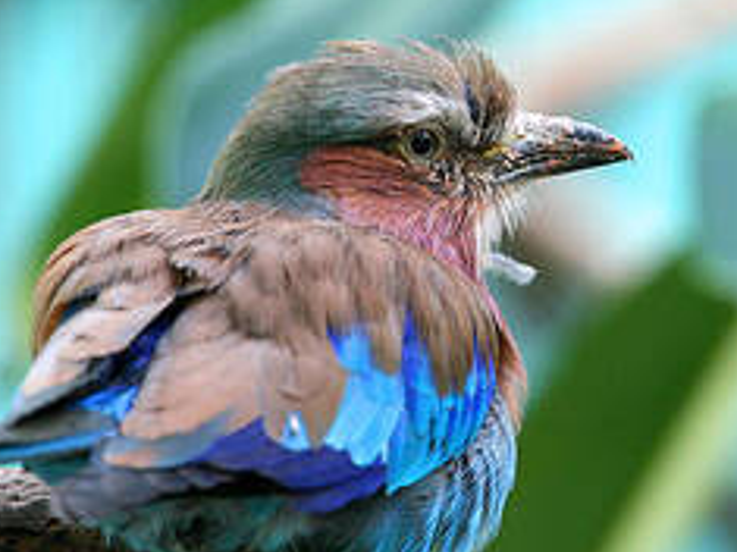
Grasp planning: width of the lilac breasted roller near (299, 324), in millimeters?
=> I'd say 76 millimeters.
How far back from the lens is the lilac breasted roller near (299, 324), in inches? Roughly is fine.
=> Maybe 22 inches.
